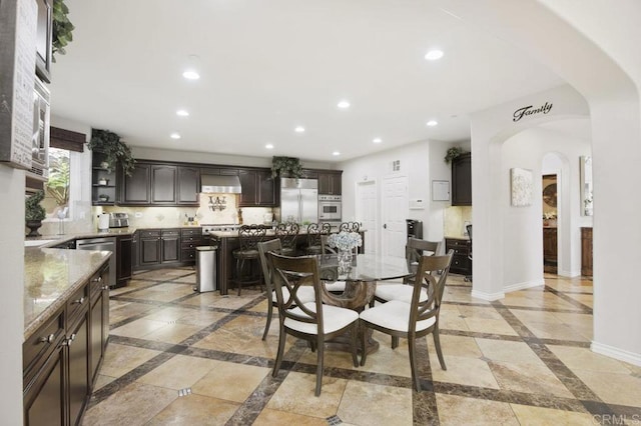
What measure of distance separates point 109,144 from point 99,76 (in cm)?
273

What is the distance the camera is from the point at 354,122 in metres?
5.12

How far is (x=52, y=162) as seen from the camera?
4.99 metres

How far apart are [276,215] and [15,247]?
7.55 metres

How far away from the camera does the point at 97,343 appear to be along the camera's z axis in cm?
226

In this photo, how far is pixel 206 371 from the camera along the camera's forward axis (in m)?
2.43

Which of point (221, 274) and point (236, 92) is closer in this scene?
point (236, 92)

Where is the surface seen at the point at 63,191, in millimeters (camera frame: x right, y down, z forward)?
(-4309, -361, 5125)

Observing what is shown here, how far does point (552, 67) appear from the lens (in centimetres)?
245

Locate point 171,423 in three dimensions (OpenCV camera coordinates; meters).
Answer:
(-0.90, 1.27, 1.84)

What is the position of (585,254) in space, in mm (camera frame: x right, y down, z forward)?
(5090, 799, 5871)

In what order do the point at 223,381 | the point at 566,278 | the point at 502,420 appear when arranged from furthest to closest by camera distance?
the point at 566,278
the point at 223,381
the point at 502,420

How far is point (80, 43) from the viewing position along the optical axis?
267cm

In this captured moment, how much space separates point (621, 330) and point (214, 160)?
775 cm

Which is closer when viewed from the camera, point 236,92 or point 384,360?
point 384,360

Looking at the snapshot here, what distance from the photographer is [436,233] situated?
627 cm

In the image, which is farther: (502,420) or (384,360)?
(384,360)

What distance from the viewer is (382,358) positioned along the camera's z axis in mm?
2623

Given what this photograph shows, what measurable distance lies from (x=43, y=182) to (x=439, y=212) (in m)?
6.22

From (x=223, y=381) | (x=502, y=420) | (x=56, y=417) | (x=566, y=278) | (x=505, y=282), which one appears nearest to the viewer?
(x=56, y=417)

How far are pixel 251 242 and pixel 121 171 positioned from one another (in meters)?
3.74

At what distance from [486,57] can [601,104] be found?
3.59 ft

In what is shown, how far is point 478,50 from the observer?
2.80 metres
